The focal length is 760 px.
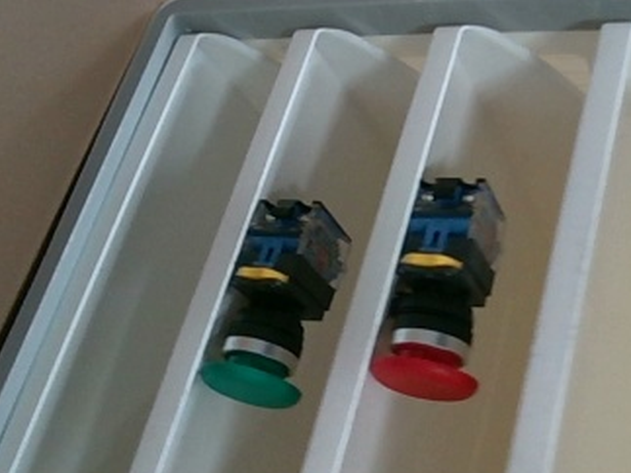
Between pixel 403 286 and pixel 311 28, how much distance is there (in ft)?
0.438

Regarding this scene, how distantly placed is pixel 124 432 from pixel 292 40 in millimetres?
181

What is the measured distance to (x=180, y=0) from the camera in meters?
0.368

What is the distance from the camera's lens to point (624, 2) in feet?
0.859

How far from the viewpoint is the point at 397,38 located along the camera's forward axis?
0.324 metres

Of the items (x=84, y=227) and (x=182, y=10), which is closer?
(x=84, y=227)

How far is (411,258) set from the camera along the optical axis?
0.865 ft

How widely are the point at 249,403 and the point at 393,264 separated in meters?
0.080

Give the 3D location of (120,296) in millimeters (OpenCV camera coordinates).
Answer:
(-82, 26, 338)

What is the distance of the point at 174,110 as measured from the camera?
1.177 ft

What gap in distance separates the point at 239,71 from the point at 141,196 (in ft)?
0.255

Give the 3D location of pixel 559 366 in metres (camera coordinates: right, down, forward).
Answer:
(0.073, 0.039, 0.217)

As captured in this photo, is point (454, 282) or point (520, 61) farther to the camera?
point (520, 61)

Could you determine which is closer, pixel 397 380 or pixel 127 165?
pixel 397 380

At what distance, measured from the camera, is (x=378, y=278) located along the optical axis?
0.262 metres

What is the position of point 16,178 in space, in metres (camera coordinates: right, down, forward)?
(-0.117, -0.023, 0.322)

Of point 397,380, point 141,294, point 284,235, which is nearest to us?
point 397,380

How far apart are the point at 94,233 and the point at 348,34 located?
5.38 inches

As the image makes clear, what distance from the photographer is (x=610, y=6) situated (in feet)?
0.873

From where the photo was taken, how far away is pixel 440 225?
0.269m

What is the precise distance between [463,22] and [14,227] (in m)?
0.198

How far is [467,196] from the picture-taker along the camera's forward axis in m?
0.273

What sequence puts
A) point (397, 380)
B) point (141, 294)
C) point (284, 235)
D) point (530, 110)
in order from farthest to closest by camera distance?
point (141, 294) > point (530, 110) > point (284, 235) > point (397, 380)
